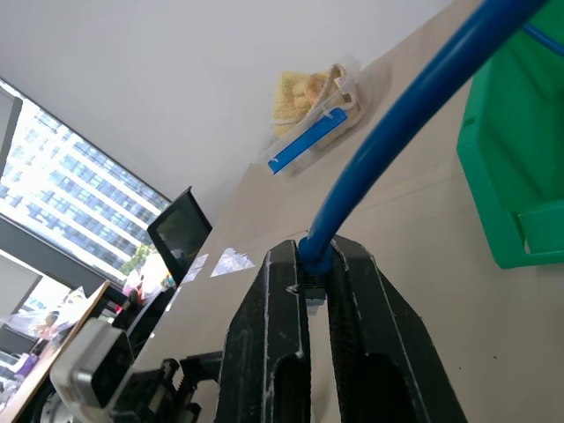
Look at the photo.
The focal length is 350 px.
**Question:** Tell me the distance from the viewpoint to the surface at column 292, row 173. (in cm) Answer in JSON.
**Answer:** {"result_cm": 53.7}

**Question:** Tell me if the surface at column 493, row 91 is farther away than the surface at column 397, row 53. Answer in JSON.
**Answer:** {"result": false}

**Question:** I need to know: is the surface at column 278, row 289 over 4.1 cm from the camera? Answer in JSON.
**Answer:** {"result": true}

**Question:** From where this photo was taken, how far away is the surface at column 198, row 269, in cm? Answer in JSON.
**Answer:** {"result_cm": 61.1}

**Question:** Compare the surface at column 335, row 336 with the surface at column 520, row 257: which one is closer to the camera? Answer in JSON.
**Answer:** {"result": "surface at column 335, row 336"}

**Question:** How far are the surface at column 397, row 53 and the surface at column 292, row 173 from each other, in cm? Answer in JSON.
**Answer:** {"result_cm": 24.0}

